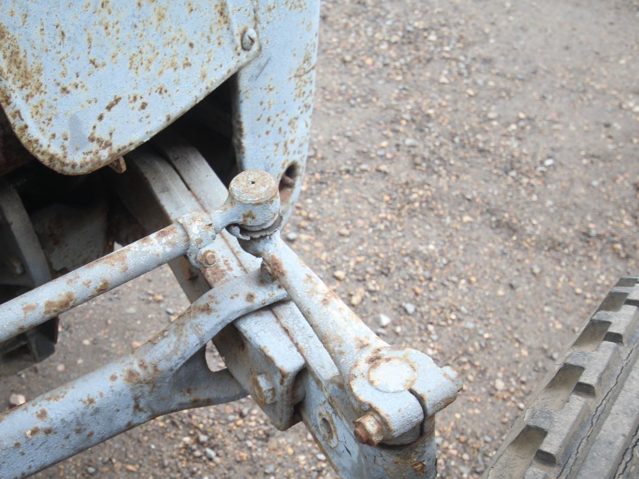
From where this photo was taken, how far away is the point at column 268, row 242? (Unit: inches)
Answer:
40 in from the camera.
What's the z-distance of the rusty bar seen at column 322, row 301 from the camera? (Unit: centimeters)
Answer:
Around 98 cm.
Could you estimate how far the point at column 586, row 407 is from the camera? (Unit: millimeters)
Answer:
I'd estimate 1082 mm.
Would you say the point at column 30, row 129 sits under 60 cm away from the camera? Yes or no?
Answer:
no
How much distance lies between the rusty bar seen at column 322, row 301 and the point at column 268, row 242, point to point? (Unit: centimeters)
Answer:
My estimate is 9 cm.
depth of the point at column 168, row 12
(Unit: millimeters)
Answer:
995 mm or so.
